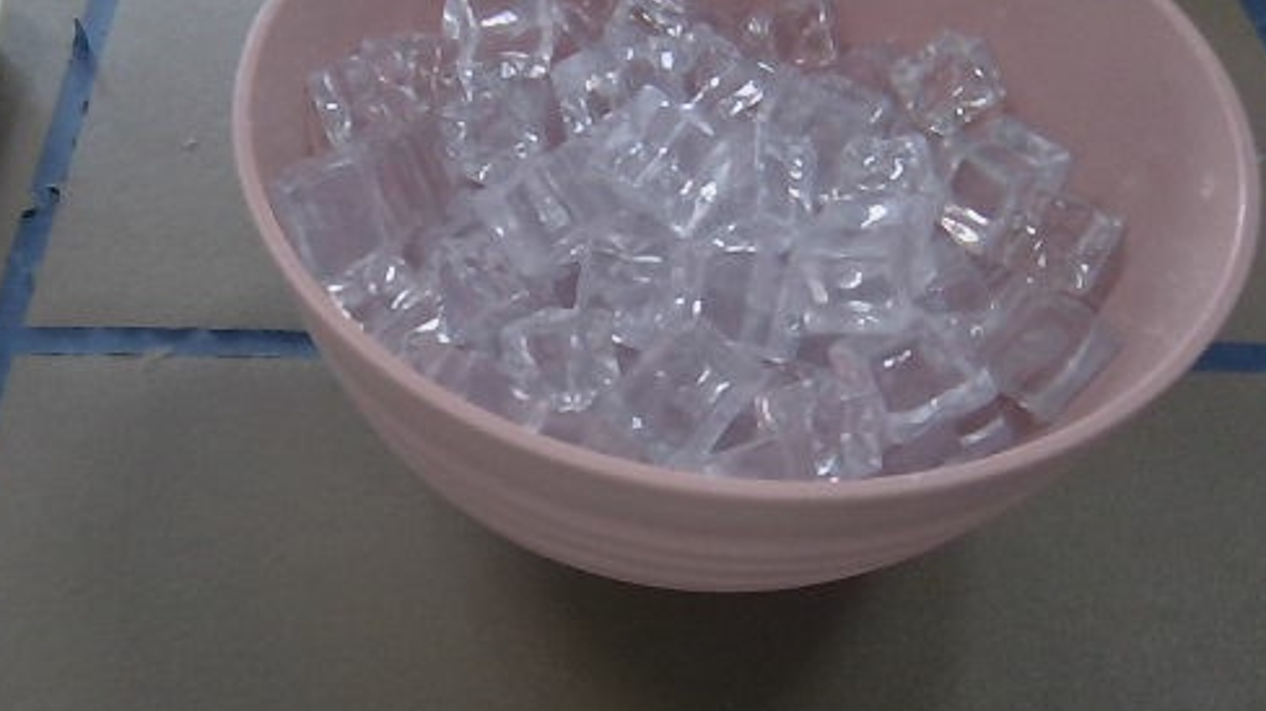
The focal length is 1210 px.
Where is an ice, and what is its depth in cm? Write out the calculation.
Location: (499, 3)
Edges: (441, 21), (558, 15)
Size in pixels = √((558 - 441)² + (21 - 15)²) = 117 px
Physical size ≈ 2.9 cm
Depth = focal length × physical size / size in pixels = 1210 × 2.9 / 117 = 30.0 cm
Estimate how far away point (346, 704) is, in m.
0.270
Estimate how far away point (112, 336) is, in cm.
33.1
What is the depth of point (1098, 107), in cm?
27.5
